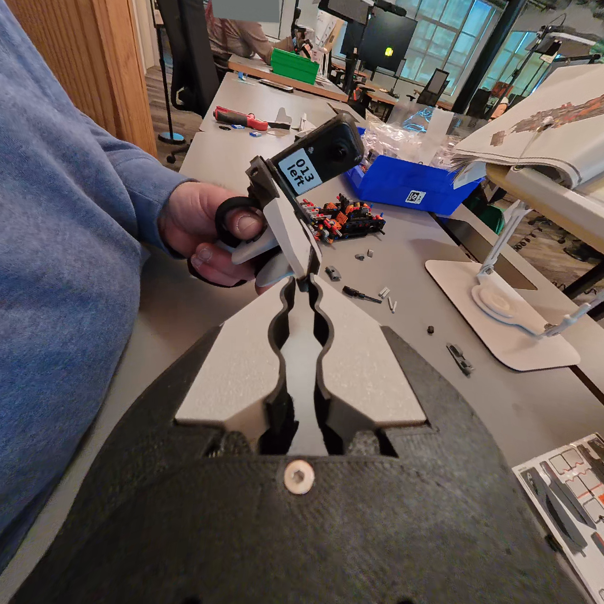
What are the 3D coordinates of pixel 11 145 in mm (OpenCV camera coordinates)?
(-153, -82, 133)

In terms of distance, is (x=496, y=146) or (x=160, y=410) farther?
(x=496, y=146)

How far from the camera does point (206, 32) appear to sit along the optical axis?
1.014m

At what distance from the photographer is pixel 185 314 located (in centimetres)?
27.6

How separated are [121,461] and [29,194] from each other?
0.170 metres

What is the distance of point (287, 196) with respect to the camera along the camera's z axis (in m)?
0.226

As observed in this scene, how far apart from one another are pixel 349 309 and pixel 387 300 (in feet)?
0.941

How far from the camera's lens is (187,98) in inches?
66.83

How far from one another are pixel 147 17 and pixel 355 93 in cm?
329.4

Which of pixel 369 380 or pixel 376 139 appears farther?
pixel 376 139

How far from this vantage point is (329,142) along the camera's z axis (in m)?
0.232

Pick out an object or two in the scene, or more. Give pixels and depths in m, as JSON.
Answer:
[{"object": "grey table", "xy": [408, 261], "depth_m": 0.461}, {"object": "blue bin", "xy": [408, 186], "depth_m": 0.581}, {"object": "sticker sheet", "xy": [572, 490], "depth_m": 0.240}]

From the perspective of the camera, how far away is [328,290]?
116 mm

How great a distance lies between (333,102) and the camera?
5.101 feet

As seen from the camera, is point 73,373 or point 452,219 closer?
point 73,373

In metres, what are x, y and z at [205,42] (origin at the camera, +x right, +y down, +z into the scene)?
(-0.375, -1.012, 0.990)

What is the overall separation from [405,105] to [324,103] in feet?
4.157

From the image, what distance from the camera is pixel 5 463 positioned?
124mm
